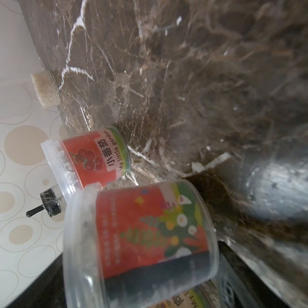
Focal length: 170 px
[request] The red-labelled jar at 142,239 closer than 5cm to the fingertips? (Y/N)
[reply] Y
